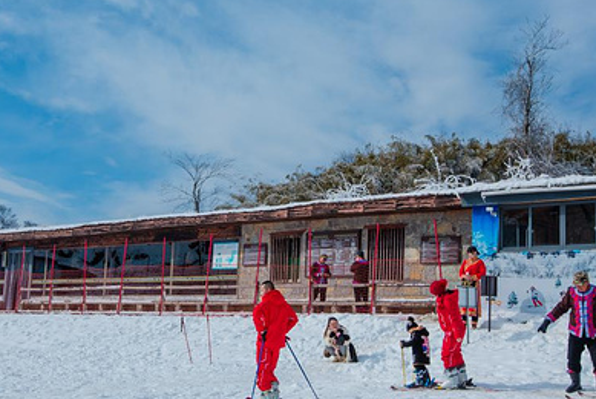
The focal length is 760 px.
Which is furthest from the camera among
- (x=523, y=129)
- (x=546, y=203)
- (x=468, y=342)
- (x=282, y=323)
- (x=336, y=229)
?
(x=523, y=129)

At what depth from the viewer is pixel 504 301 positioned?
1600 centimetres

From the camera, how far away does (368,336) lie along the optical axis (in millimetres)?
14525

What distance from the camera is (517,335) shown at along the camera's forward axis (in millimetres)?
13510

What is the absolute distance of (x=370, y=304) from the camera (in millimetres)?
16589

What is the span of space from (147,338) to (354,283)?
15.8ft

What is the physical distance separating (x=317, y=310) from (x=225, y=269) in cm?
414

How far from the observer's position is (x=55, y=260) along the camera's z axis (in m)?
25.3

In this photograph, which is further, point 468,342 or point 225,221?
point 225,221

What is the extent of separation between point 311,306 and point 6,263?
1381cm

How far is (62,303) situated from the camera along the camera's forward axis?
2402 centimetres

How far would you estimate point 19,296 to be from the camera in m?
24.7

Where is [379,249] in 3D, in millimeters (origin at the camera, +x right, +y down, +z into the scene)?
(1961, 1213, 18675)

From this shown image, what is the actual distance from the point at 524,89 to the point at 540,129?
1679 millimetres

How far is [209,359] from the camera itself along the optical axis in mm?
14131

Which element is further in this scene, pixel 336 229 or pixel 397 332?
pixel 336 229

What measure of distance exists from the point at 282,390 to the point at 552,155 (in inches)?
889

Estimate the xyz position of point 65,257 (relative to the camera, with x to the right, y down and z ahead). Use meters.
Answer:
(-7.88, 1.95, 25.29)

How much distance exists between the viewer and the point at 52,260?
2536 cm

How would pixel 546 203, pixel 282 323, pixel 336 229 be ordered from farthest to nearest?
pixel 336 229 → pixel 546 203 → pixel 282 323

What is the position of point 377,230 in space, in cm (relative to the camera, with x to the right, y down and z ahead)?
(182, 73, 1771)

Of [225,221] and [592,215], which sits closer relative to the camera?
[592,215]

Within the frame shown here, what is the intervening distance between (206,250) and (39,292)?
7.09 metres
